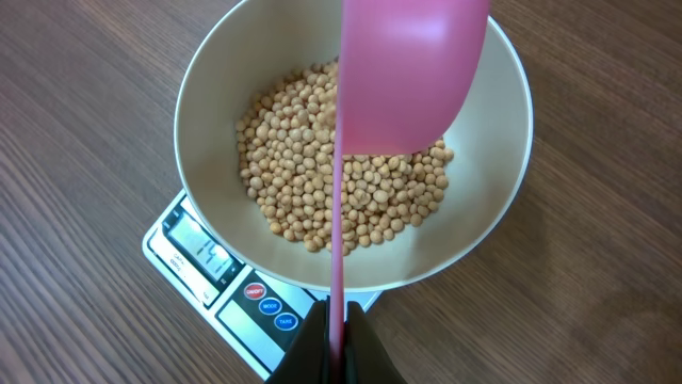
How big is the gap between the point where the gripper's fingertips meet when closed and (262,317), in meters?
0.146

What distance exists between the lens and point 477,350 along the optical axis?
0.225 m

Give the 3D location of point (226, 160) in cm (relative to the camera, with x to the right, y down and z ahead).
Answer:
(-6.4, -1.8, 20.0)

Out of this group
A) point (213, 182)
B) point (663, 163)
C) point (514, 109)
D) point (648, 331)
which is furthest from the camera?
point (663, 163)

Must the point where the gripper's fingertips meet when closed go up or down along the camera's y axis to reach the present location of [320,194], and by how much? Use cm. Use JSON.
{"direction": "up", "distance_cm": 3.3}

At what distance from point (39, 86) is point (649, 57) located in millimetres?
508

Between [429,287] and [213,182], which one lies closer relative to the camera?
[213,182]

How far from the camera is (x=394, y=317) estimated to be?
23.4cm

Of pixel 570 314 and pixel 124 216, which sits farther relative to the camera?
pixel 124 216

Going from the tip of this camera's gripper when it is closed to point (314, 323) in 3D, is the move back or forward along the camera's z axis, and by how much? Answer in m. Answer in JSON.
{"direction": "back", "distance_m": 0.018}

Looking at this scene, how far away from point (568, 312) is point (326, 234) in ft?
0.557

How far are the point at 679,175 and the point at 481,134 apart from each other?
0.174m

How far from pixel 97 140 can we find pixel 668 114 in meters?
0.446

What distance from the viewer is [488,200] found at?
161mm

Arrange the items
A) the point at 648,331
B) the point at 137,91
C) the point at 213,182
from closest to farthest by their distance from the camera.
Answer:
the point at 213,182
the point at 648,331
the point at 137,91

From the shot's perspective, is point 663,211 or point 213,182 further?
point 663,211

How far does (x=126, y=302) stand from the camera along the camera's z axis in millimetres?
251

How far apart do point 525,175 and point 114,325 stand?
318 millimetres

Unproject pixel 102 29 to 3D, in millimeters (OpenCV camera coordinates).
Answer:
(-216, -149, 315)

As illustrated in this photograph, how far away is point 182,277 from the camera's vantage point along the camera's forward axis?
0.237 m

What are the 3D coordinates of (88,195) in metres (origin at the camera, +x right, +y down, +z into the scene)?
(-0.199, 0.004, 0.274)

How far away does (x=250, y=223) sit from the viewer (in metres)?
0.187

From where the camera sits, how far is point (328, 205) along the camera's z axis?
0.199 metres

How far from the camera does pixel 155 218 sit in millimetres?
265

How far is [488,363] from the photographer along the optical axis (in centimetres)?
22.2

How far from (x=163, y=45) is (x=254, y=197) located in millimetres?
196

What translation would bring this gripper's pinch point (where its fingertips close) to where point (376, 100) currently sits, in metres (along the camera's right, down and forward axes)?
(0.011, -0.060, 0.002)
